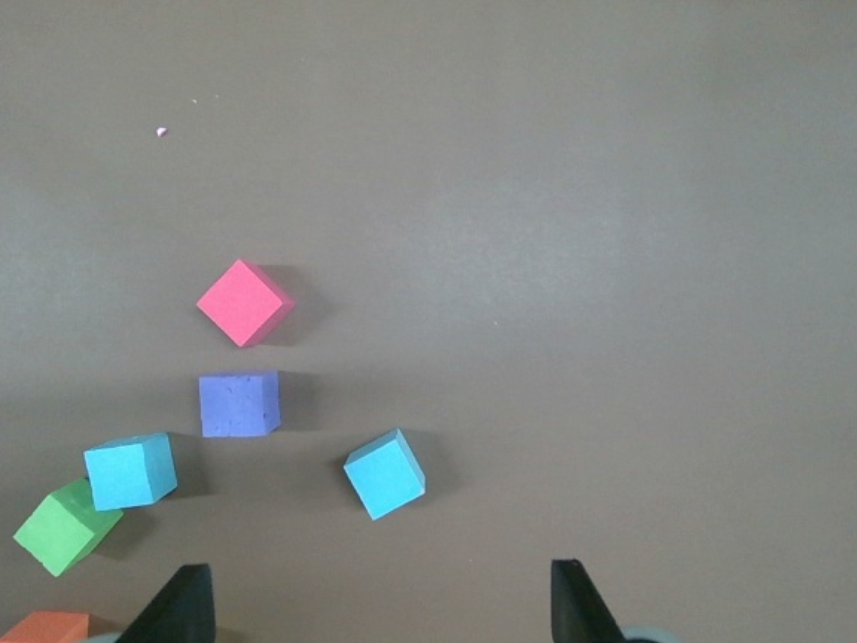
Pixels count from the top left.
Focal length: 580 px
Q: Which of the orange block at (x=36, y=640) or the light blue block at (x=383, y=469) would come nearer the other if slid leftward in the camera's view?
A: The light blue block.
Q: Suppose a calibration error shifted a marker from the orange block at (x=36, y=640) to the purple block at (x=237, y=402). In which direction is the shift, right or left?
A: Right.
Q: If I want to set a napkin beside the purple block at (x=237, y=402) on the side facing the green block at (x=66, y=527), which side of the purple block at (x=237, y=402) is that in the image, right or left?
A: Left.
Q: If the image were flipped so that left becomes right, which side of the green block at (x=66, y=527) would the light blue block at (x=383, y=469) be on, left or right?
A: Left.
